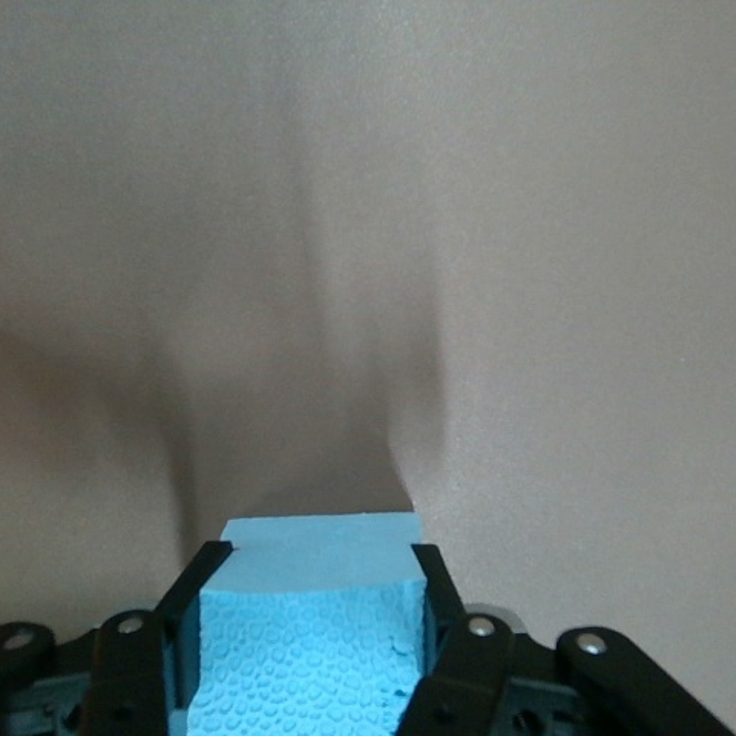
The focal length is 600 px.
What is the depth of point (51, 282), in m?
0.168
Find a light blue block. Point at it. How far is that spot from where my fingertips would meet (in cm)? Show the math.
Where the fingertips would meet: pixel (320, 599), depth ≈ 16.4 cm
Light blue block: pixel (313, 606), depth ≈ 13.0 cm
Ahead = object depth − fingertip depth = 13.0 − 16.4 = -3.4 cm
Right of the fingertips ≈ 0.1 cm
Down from the fingertips ≈ -1.1 cm
Straight-line distance = √(ahead² + right² + down²) = √((-3.4)² + 0.1² + (-1.1)²) = 3.6 cm
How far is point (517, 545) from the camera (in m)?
0.194
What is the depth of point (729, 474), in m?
0.196
